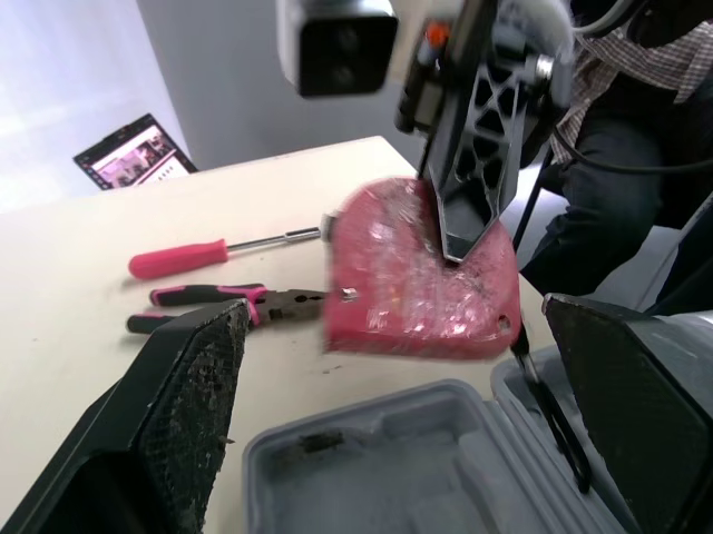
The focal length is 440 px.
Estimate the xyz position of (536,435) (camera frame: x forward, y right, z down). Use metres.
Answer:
(0.196, 0.080, 0.077)

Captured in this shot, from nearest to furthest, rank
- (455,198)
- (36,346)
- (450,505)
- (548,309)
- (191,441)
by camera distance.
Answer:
(191,441) < (548,309) < (455,198) < (450,505) < (36,346)

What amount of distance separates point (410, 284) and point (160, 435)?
3.07 inches

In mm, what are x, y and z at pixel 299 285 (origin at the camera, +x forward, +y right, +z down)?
(356, -48, 17)

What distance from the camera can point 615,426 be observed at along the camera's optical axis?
77mm

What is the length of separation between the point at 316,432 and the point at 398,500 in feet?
0.173

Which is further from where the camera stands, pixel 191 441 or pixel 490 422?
pixel 490 422

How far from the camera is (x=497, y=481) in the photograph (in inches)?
7.12

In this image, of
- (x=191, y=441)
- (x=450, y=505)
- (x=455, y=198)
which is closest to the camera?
(x=191, y=441)

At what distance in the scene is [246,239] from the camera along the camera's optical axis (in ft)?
1.433

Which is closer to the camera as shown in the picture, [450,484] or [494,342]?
[494,342]

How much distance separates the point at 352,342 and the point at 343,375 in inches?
6.29

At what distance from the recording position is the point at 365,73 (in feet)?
0.601

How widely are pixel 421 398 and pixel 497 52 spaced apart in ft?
0.530

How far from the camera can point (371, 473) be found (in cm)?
20.3

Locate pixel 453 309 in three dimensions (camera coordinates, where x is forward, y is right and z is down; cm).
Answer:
(12.2, 2.6, 1.3)

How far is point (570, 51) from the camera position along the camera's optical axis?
0.158 metres

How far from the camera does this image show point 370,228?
0.130 meters

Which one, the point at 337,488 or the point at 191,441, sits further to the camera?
the point at 337,488

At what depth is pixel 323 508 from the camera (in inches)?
7.61

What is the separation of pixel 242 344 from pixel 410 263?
0.052 m

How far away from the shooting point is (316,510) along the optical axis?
19.3 centimetres

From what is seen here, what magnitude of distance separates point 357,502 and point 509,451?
0.071m
